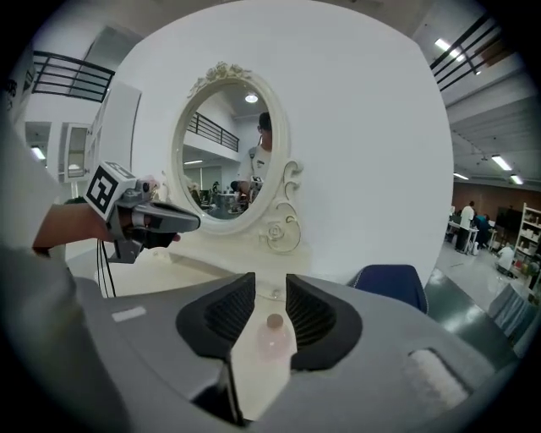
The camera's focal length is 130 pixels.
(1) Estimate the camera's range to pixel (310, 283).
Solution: It's 89 millimetres away.
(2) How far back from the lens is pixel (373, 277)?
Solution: 373 millimetres.
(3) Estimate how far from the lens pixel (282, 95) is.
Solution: Pixel (282, 95) sits about 321 millimetres away.
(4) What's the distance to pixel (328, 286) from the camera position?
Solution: Depth: 83 millimetres.
